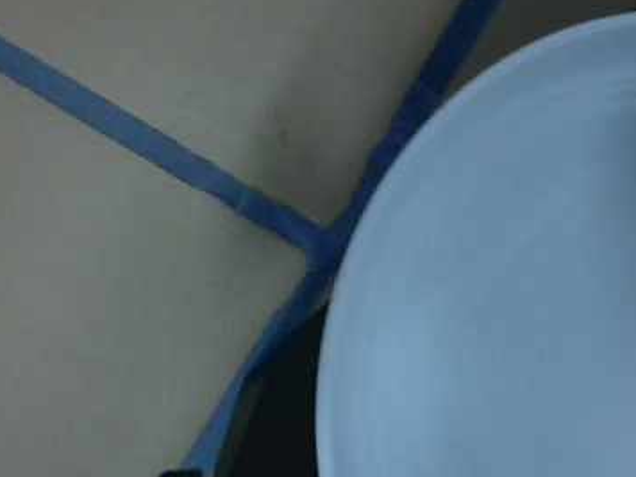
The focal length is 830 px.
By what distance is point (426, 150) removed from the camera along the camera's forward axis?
20.2 centimetres

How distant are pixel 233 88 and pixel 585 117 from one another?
0.338 feet

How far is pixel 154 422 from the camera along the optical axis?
0.276 metres

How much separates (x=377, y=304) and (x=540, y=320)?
0.051m

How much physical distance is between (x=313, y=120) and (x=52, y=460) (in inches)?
5.54

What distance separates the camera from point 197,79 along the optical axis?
24.9cm

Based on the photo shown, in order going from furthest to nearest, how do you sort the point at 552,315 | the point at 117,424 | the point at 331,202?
the point at 117,424 > the point at 331,202 > the point at 552,315

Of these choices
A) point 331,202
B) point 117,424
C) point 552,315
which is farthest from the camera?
point 117,424

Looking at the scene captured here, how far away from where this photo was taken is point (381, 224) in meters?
0.205

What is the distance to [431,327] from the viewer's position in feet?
0.752

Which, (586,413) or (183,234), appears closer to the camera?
(586,413)

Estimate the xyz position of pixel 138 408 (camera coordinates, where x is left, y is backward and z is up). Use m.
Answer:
(0.058, -0.275, -0.055)

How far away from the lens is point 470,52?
9.61 inches

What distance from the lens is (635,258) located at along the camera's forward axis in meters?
0.231

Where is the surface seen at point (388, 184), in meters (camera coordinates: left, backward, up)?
(-0.017, -0.201, 0.013)

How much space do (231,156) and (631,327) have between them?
128 millimetres

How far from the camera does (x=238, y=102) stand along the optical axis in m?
0.250

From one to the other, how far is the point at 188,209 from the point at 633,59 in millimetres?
137

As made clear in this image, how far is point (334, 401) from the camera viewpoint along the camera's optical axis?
208 millimetres

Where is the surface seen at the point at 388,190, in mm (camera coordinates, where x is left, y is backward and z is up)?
(-17, -201, 12)

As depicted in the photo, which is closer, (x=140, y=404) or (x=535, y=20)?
(x=535, y=20)

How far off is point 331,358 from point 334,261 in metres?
0.061

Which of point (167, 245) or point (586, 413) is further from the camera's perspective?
point (167, 245)
